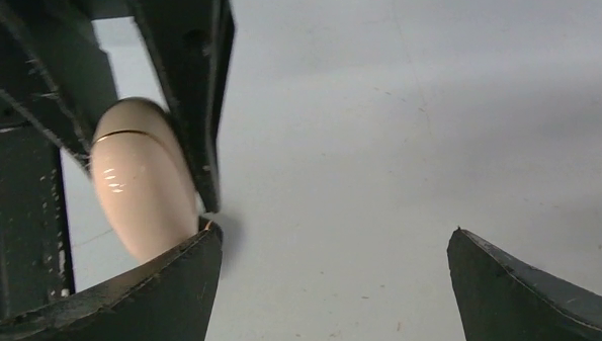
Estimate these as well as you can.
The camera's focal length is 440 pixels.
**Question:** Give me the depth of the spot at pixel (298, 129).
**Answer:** Approx. 15.0 in

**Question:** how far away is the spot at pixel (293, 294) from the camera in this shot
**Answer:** Approx. 13.8 in

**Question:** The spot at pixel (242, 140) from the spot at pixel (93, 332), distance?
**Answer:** Approx. 12.0 in

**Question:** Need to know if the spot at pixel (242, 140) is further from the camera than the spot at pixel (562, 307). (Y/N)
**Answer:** Y

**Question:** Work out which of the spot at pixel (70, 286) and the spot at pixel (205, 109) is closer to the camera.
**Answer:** The spot at pixel (205, 109)

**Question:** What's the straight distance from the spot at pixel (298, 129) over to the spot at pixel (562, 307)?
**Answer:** Approx. 12.3 in

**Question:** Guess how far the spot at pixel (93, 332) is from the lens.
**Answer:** Approx. 2.9 in

